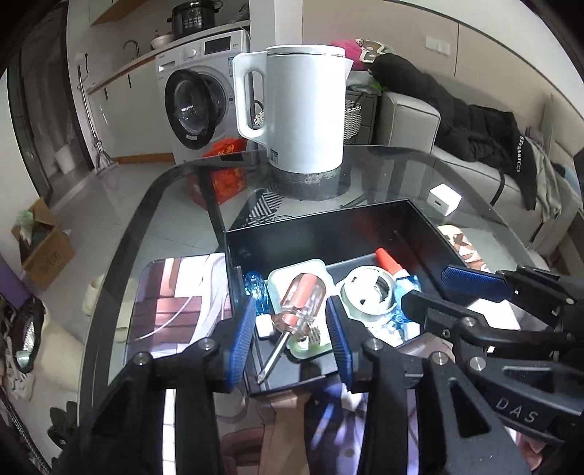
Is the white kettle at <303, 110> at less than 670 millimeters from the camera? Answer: yes
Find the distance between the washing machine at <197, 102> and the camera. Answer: around 968 millimeters
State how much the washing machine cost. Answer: Can't tell from the photo
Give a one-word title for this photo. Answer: Clutter
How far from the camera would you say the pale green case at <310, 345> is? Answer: around 153 millimeters
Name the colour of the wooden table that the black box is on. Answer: The table is glass, not wooden
